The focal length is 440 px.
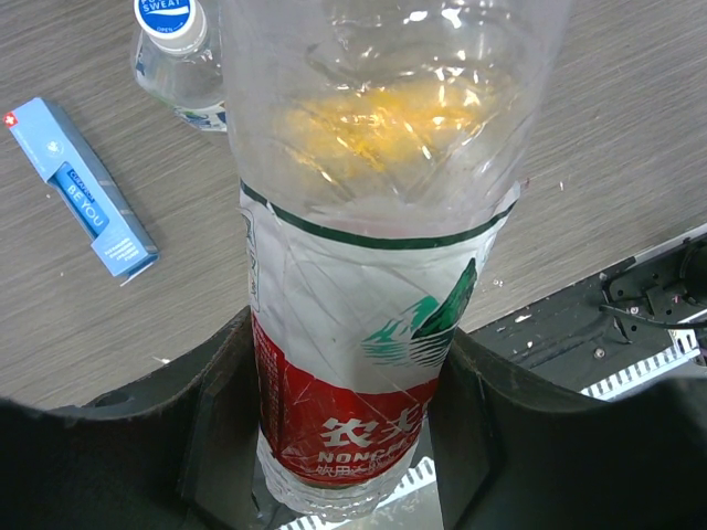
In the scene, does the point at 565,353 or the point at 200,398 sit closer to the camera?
the point at 200,398

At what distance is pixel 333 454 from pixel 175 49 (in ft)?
0.69

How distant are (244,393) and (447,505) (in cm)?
5.9

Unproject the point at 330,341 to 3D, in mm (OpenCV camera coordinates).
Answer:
(-5, 15, 88)

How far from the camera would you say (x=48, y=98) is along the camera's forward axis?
15.34 inches

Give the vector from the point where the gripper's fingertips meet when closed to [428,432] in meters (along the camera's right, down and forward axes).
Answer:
(0.078, 0.150, 0.291)

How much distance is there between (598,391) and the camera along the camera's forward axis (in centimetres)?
44.9

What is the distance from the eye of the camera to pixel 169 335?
0.41m

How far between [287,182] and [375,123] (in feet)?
0.06

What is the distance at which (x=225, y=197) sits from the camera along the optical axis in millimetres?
408

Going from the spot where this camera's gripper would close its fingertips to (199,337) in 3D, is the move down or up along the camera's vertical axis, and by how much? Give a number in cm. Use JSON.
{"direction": "down", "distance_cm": 4.9}

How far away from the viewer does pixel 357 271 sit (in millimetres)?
78

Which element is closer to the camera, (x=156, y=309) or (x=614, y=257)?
(x=156, y=309)

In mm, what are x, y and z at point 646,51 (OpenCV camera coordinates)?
(289, -214, 424)

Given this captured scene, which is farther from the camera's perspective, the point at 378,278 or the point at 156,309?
the point at 156,309

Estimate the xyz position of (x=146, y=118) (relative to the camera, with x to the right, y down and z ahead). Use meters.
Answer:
(-0.192, -0.137, 0.397)

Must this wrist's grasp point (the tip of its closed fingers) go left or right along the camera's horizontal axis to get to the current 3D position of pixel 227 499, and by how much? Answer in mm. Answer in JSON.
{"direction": "left", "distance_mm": 26}

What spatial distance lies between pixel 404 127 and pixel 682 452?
57mm

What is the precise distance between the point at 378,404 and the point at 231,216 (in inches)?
13.50

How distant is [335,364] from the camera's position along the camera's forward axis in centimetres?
9.2

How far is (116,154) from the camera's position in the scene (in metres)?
0.40

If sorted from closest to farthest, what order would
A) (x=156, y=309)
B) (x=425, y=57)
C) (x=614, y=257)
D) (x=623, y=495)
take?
1. (x=623, y=495)
2. (x=425, y=57)
3. (x=156, y=309)
4. (x=614, y=257)

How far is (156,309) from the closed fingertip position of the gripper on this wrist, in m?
0.32

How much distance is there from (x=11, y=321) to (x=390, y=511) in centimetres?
41.5

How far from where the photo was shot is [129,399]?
0.248ft

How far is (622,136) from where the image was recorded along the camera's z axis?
42.9cm

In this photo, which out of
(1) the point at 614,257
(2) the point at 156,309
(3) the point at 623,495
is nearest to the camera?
(3) the point at 623,495
